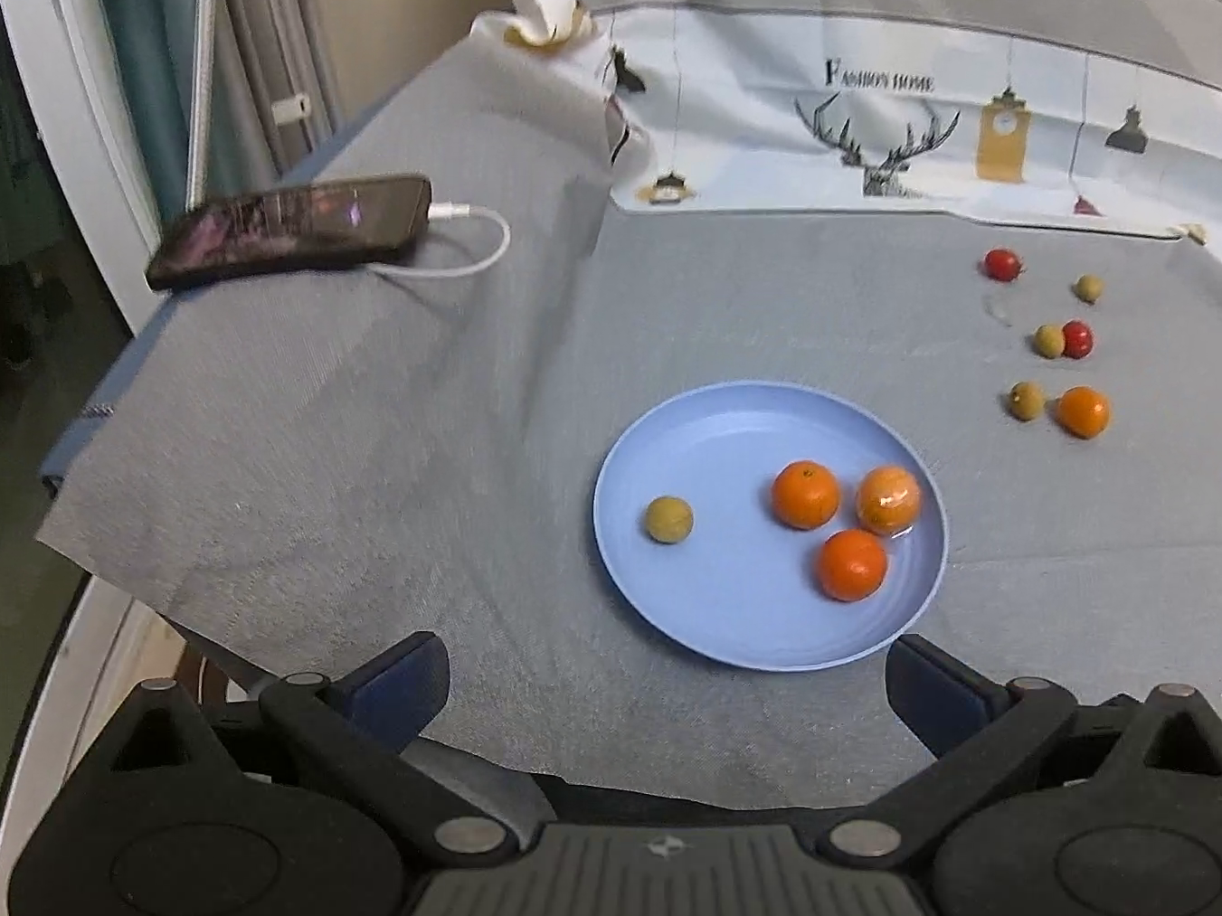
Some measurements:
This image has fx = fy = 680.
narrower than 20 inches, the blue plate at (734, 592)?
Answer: yep
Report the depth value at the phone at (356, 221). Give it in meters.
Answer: ~0.302 meters
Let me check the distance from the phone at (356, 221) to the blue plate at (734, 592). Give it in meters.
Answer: ~0.279 meters
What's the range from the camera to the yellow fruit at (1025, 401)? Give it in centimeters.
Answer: ~43.7 centimeters
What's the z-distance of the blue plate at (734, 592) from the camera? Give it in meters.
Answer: ~0.353 meters
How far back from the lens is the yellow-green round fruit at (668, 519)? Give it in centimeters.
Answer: ~36.2 centimeters
